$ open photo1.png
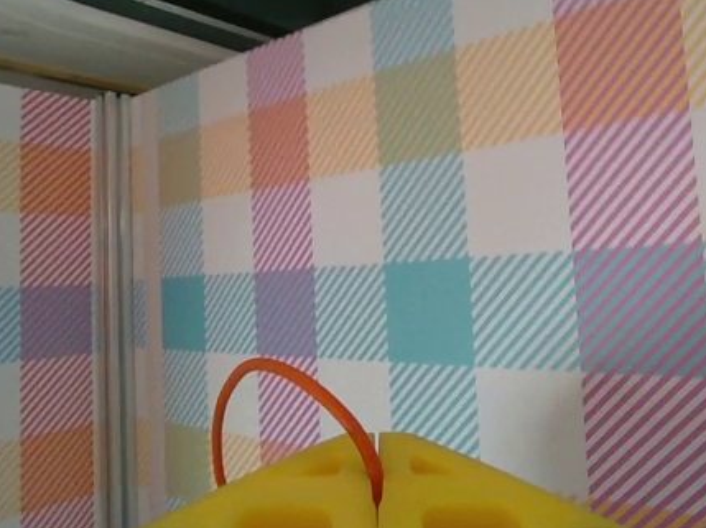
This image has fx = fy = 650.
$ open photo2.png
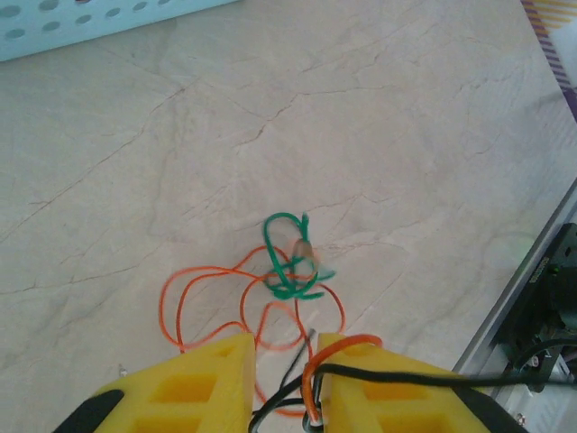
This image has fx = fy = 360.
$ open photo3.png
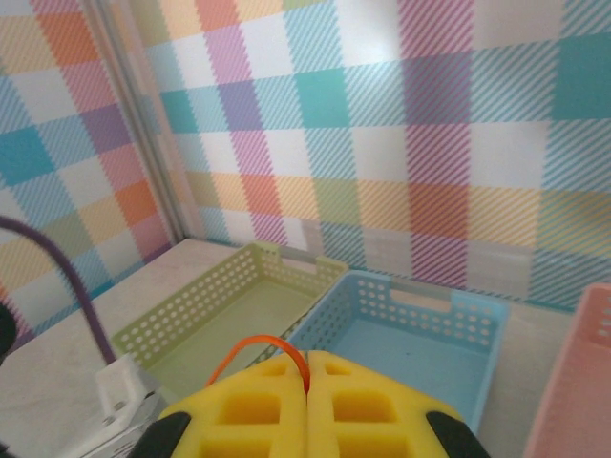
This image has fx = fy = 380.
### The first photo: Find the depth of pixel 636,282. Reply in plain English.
Roughly 439 mm from the viewpoint.

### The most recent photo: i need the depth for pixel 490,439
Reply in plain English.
Depth: 376 mm.

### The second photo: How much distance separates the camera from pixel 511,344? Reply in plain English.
It's 316 mm away.

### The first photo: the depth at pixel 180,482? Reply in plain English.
Estimated at 783 mm.

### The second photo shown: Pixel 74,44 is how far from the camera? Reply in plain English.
The camera is 184 mm from pixel 74,44.

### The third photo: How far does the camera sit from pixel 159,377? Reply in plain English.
I'd estimate 527 mm.

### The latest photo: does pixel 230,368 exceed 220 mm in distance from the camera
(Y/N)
Y.

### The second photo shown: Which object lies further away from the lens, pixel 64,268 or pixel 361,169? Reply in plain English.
The more distant is pixel 361,169.

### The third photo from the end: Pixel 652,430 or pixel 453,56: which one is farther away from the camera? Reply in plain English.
Pixel 453,56 is farther.

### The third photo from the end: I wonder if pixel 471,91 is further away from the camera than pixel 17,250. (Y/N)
N.

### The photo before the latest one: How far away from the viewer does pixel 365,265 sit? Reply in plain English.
Close to 255 mm.

